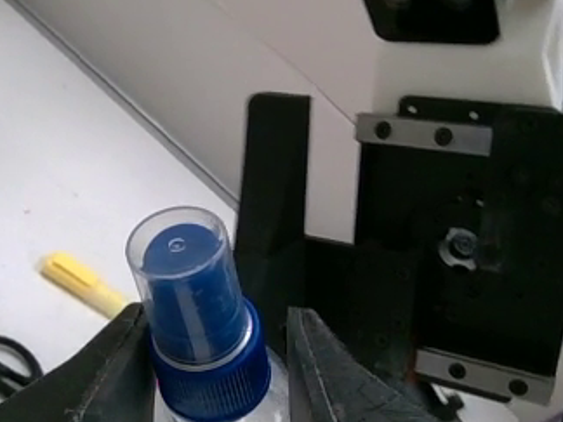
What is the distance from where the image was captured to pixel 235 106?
0.858m

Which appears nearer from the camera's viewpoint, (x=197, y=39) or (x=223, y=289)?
(x=223, y=289)

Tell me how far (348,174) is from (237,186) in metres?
0.147

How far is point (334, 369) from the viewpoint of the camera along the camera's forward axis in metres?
0.103

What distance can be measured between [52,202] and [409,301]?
48.6 cm

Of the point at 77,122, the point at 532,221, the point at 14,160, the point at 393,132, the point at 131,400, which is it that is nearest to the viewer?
the point at 131,400

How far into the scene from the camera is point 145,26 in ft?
2.829

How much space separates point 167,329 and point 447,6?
13.9 centimetres

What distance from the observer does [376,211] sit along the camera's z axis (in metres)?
0.239

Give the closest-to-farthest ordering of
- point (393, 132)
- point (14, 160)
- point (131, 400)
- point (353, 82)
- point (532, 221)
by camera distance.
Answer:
1. point (131, 400)
2. point (532, 221)
3. point (393, 132)
4. point (14, 160)
5. point (353, 82)

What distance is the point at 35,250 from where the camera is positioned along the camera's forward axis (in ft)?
1.909

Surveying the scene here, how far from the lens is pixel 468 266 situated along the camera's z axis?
0.742 feet

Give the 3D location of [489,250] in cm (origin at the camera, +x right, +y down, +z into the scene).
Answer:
(6.4, 1.3, 21.3)

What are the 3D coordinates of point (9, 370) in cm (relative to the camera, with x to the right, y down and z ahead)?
(-19.9, 11.7, 48.1)

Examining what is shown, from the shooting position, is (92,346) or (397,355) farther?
(397,355)

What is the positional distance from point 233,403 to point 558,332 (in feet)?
0.443

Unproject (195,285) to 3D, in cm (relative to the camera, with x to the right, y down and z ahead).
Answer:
(-1.4, 1.2, 10.8)

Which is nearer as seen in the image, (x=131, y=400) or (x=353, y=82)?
(x=131, y=400)

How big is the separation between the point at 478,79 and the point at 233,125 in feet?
2.183

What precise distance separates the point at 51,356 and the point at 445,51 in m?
0.412

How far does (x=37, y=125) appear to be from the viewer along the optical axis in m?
0.697

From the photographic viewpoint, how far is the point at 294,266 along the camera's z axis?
0.227 meters

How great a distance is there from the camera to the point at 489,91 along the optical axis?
0.216 metres
